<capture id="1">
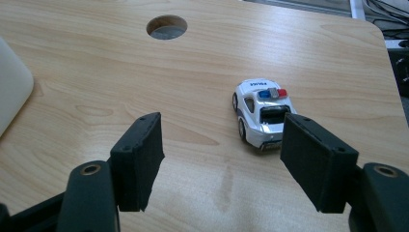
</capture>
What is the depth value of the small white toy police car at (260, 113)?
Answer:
14.8 cm.
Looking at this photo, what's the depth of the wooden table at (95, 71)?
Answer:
21.2 cm.
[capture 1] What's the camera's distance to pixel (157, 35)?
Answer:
25.5 cm.
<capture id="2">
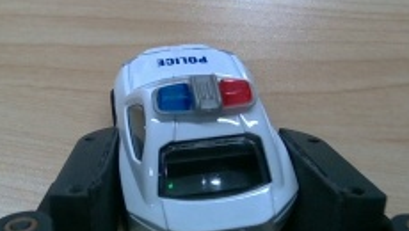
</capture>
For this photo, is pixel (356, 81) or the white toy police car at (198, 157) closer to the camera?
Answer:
The white toy police car at (198, 157).
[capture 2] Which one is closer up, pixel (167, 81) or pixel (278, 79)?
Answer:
Pixel (167, 81).
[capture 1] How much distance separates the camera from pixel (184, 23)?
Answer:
26.1 cm.
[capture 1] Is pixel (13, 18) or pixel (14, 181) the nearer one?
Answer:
Pixel (14, 181).
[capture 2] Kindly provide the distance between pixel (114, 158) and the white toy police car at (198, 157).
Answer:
2.1 cm.
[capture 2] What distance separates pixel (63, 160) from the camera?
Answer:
11.2 cm.
